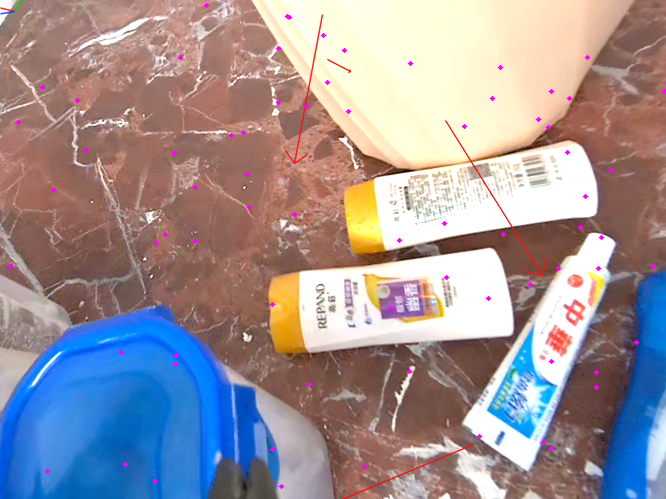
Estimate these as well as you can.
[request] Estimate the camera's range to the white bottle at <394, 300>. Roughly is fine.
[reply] 25 centimeters.
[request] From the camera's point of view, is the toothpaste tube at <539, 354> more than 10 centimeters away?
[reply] Yes.
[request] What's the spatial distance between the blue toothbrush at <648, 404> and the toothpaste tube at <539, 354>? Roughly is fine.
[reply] 4 centimeters.
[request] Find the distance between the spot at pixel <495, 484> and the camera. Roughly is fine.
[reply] 24 centimeters.
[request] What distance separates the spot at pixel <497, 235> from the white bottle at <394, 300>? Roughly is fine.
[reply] 7 centimeters.
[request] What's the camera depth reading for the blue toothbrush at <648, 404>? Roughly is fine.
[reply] 23 centimeters.
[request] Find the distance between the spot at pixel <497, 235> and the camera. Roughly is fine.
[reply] 28 centimeters.
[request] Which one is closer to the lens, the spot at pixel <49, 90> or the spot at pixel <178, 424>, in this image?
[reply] The spot at pixel <178, 424>.
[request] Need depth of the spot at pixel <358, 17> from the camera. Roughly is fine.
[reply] 17 centimeters.
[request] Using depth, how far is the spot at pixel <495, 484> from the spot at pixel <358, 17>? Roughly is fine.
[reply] 20 centimeters.
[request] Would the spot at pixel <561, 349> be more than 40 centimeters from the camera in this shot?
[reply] No.
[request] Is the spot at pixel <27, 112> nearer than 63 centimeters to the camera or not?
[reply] Yes.
